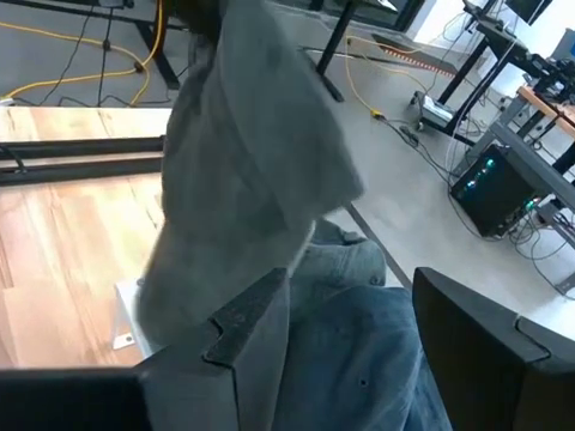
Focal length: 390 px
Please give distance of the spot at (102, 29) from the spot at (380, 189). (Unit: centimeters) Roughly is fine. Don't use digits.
two hundred nine centimetres
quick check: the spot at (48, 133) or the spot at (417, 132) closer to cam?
the spot at (48, 133)
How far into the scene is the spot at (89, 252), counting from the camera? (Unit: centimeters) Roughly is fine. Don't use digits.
fifty-eight centimetres
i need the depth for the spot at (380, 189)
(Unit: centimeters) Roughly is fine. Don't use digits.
two hundred fifty-three centimetres
